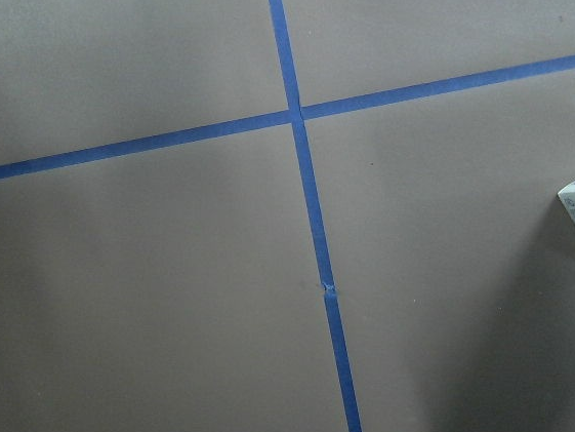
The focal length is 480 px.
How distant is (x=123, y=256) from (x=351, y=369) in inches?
7.61

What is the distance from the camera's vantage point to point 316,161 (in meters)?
0.357

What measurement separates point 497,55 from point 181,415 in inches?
14.12

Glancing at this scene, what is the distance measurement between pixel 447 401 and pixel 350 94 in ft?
0.796

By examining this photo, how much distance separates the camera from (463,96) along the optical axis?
35.1 centimetres

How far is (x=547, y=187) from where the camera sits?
0.349 m

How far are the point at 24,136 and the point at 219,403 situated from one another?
0.251 m

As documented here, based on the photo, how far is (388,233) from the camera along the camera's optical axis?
0.356m

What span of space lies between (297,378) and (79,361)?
16.8cm

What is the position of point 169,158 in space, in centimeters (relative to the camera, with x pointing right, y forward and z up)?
(-8.8, 36.2, 4.3)

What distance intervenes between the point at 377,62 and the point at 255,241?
161mm

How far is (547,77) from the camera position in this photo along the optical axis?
13.69 inches

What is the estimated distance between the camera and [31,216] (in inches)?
14.46

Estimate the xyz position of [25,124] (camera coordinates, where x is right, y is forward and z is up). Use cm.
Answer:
(-19.8, 36.6, 6.9)

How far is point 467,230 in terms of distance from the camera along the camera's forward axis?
1.157 feet

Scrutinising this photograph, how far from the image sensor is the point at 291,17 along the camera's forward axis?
1.168 ft

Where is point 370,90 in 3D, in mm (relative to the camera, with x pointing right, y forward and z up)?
(62, 354, 93)

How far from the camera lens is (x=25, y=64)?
36.6 cm
